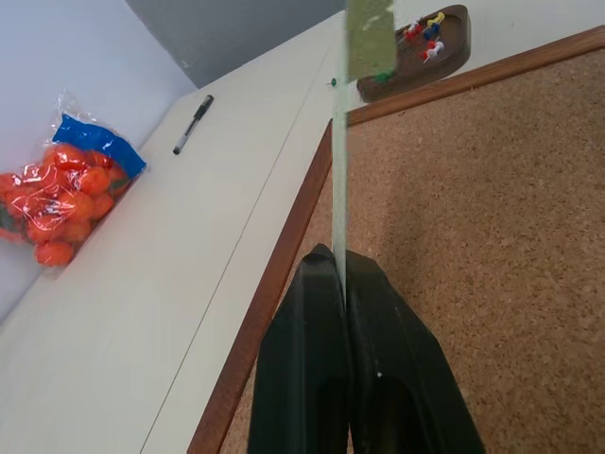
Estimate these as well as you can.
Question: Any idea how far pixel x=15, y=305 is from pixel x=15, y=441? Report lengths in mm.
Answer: Approx. 273 mm

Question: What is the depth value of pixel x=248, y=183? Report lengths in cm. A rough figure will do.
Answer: Approx. 34 cm

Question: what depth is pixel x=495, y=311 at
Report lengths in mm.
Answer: Approx. 132 mm

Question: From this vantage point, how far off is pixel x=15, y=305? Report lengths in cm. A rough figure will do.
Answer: Approx. 49 cm

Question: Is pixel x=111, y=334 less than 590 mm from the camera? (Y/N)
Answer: Y

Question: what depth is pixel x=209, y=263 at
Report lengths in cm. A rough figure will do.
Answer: Approx. 29 cm

